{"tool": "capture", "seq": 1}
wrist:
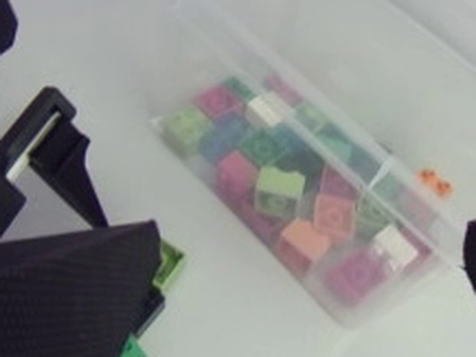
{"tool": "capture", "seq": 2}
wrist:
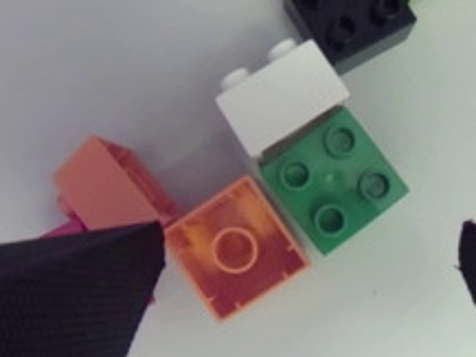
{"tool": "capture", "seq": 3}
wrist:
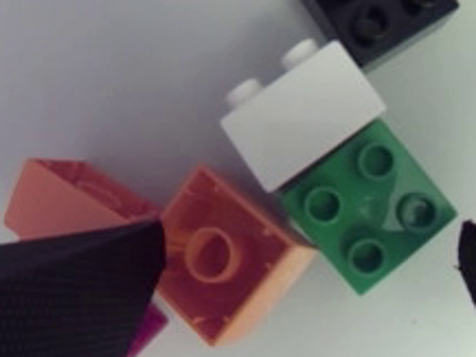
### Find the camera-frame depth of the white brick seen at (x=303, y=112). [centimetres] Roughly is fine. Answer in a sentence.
It's roughly 11 cm from the lens.

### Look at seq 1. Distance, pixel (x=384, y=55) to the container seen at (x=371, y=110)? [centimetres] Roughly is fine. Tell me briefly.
About 5 cm, straight-line.

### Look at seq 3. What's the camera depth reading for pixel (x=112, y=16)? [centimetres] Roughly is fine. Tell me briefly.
About 14 cm from the camera.

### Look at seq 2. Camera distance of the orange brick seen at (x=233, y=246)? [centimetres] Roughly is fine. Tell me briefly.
Maybe 14 cm.

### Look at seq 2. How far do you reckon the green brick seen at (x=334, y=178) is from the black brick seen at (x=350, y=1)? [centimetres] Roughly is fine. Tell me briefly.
Just about 5 cm.

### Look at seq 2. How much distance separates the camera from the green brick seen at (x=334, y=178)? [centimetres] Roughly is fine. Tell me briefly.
14 cm or so.

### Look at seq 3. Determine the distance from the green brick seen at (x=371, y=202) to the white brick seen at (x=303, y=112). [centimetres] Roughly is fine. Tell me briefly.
approx 3 cm

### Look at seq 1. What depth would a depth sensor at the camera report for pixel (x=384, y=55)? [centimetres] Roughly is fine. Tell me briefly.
Maybe 37 cm.

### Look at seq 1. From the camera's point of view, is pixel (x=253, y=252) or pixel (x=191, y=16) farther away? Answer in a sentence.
I'd go with pixel (x=253, y=252).

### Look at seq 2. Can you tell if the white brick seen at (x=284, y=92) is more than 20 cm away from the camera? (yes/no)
No.

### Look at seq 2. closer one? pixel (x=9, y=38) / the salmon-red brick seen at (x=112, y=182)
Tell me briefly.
The salmon-red brick seen at (x=112, y=182), I think.

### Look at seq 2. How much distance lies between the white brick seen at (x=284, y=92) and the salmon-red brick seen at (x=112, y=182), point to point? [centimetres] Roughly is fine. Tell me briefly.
Somewhere around 5 cm.

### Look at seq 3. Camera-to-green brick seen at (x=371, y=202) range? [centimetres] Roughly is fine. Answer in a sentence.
The camera is 11 cm from the green brick seen at (x=371, y=202).

